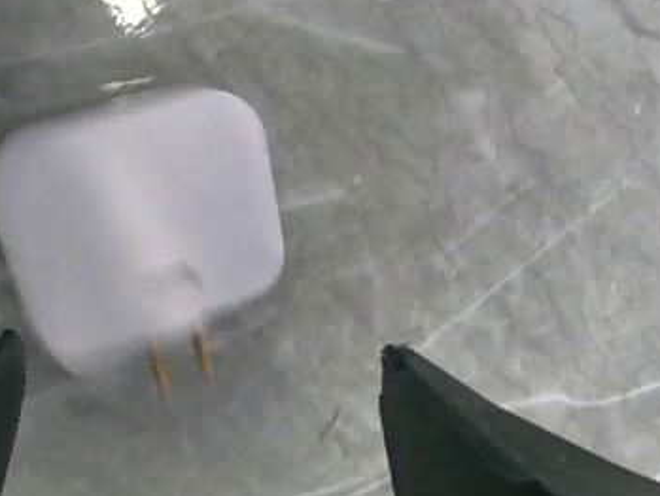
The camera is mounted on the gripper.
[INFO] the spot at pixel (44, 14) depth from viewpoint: 6.5 inches
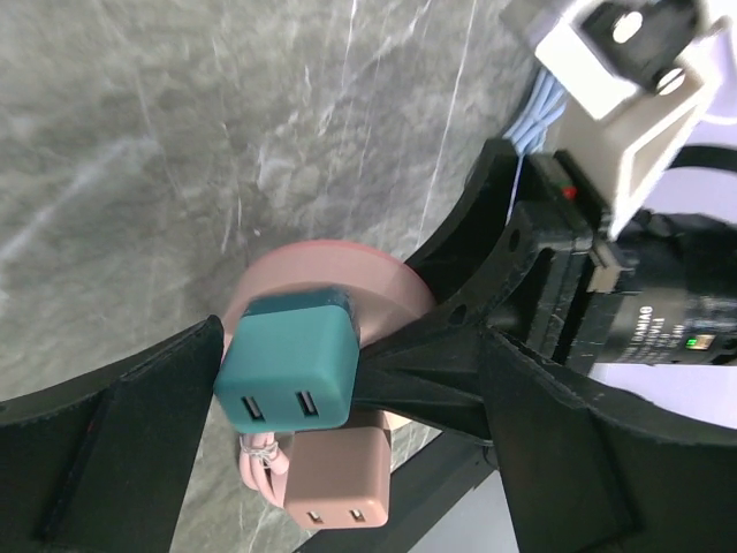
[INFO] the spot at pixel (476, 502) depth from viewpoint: 21.7 inches
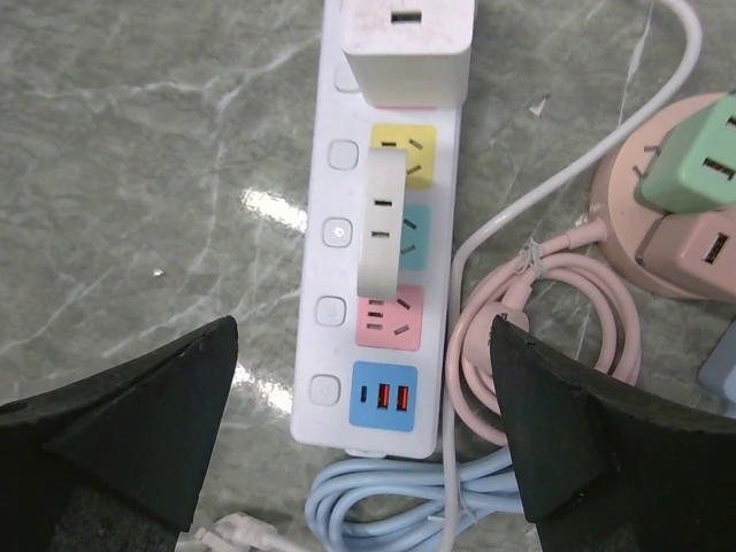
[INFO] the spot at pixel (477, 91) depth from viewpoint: 10.3 inches
